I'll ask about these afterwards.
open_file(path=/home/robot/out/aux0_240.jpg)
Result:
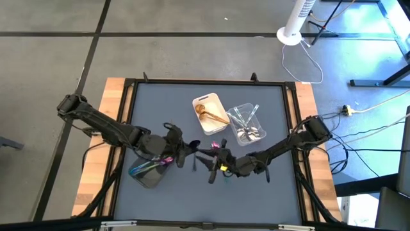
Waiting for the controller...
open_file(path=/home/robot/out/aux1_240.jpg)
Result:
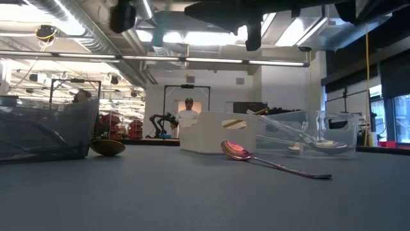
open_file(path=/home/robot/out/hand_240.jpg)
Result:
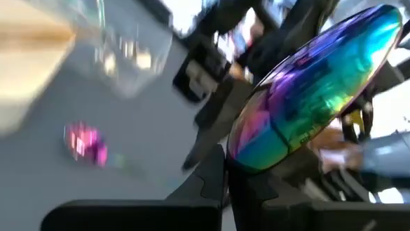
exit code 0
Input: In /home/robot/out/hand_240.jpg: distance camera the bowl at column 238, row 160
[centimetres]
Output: 8
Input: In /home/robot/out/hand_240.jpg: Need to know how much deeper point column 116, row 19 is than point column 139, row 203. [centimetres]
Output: 39
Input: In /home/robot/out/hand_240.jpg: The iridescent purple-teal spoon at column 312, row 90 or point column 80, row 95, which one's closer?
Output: iridescent purple-teal spoon at column 312, row 90
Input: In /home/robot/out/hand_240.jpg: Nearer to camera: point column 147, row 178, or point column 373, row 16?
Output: point column 373, row 16
